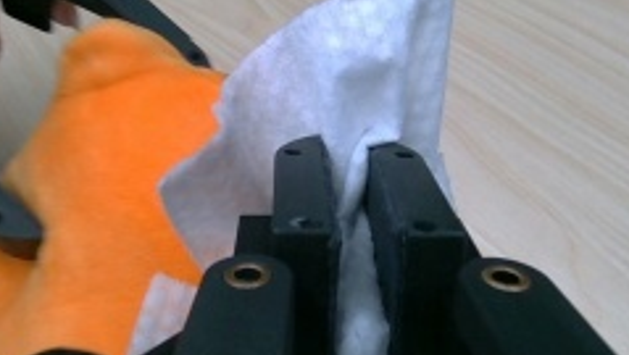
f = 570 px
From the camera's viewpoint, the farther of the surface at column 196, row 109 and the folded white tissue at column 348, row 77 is the surface at column 196, row 109.
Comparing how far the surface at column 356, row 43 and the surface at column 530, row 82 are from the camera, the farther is the surface at column 530, row 82.
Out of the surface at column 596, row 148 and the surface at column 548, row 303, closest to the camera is the surface at column 548, row 303.
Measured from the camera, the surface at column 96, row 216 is 11.2 cm away.
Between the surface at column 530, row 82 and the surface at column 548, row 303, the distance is 24.0 cm.
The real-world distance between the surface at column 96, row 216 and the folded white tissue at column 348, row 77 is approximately 5.7 cm.
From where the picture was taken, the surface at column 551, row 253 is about 22.1 cm away.
